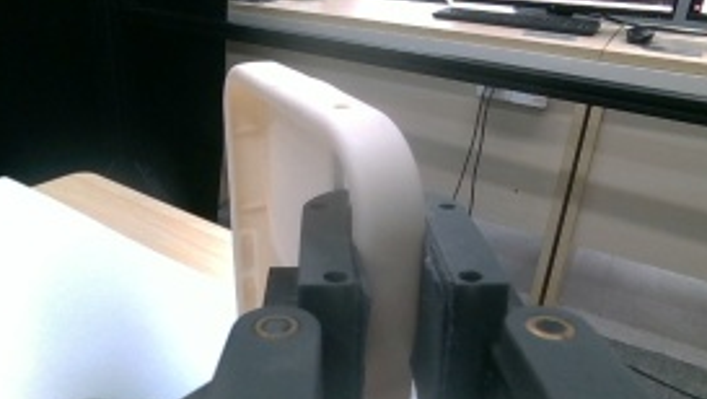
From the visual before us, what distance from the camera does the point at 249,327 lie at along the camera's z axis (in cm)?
6.9

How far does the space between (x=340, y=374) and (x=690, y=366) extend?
1.694 metres

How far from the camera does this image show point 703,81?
3.529ft

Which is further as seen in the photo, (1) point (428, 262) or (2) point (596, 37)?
(2) point (596, 37)

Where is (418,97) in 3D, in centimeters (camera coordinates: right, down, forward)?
(17.0, -27.3, 151.5)

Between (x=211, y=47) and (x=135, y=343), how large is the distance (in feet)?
3.586

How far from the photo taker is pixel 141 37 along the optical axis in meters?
1.483

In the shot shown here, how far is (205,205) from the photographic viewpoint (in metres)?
1.591

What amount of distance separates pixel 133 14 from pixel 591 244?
4.306 ft

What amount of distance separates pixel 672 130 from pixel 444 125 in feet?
1.710

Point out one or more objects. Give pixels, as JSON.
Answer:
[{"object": "beige lid", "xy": [325, 154]}]

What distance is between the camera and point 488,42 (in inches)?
52.98

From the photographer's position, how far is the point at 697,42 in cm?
134.7

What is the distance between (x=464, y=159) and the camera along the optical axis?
4.944 ft

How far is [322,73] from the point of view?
5.397ft

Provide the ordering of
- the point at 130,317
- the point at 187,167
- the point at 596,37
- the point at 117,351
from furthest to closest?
1. the point at 187,167
2. the point at 596,37
3. the point at 130,317
4. the point at 117,351

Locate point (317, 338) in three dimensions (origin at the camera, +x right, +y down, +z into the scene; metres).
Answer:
(-0.004, 0.017, 0.068)

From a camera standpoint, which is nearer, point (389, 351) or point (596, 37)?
point (389, 351)
